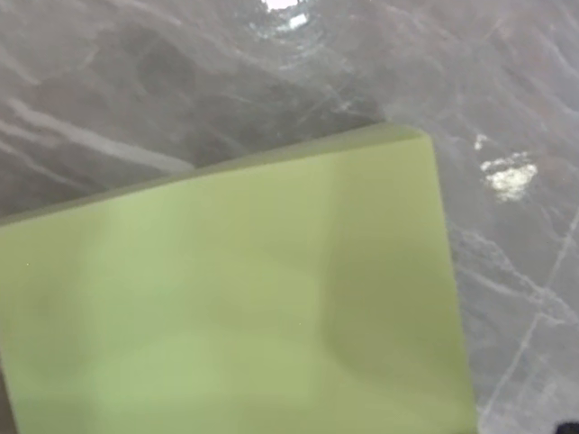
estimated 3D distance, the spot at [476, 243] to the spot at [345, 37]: 5cm.
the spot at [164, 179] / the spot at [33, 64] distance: 3cm.
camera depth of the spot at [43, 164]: 10cm.
